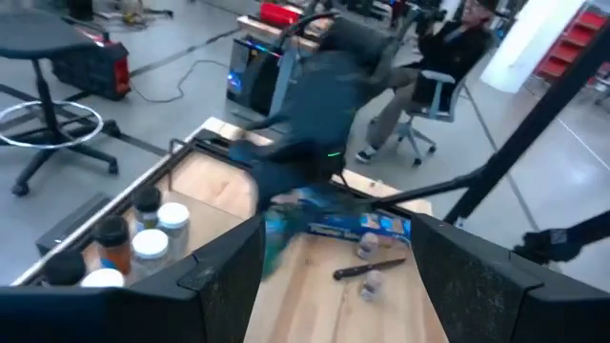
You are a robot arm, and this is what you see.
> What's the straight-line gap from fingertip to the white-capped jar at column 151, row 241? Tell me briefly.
Looks like 41.5 cm.
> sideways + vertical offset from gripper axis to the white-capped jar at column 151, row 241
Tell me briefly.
It's 23.6 cm left and 18.7 cm down.
